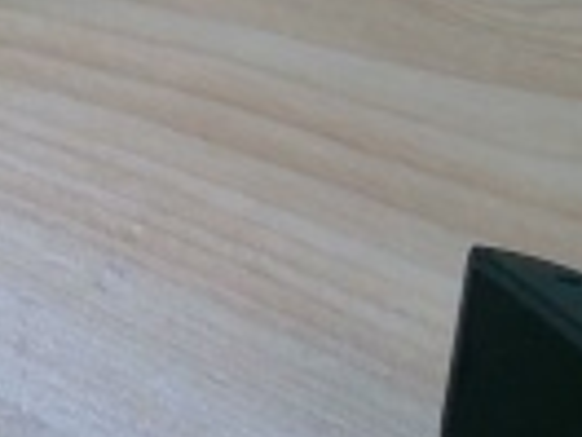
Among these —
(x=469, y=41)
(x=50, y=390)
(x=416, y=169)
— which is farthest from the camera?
(x=469, y=41)

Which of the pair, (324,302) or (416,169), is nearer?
(324,302)

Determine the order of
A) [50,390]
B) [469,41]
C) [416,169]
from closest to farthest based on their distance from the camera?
[50,390]
[416,169]
[469,41]

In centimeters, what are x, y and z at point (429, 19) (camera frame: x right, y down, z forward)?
(2.5, -3.8, 19.7)

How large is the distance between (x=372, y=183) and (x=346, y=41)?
0.116 ft

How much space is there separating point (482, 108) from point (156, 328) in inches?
3.06

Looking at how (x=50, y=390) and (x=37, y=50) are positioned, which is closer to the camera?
(x=50, y=390)

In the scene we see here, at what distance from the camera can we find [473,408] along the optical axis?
3.90 inches

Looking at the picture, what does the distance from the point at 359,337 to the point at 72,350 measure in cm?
4.2

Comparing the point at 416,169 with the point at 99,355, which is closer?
the point at 99,355

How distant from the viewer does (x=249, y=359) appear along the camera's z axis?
0.14 m

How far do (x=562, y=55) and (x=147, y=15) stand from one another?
79mm

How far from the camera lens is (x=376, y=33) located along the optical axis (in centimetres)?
19.2

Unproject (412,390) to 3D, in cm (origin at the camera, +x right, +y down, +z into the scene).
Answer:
(1.6, 2.5, 14.2)

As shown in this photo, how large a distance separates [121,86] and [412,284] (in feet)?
0.20

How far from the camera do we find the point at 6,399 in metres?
0.13

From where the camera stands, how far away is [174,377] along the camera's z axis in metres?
0.13

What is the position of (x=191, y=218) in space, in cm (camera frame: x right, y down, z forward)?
(-1.6, 0.0, 15.4)

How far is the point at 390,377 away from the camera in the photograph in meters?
0.14

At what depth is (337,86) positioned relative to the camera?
7.09 inches

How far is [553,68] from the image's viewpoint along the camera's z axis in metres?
0.20

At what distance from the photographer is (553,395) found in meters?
0.09
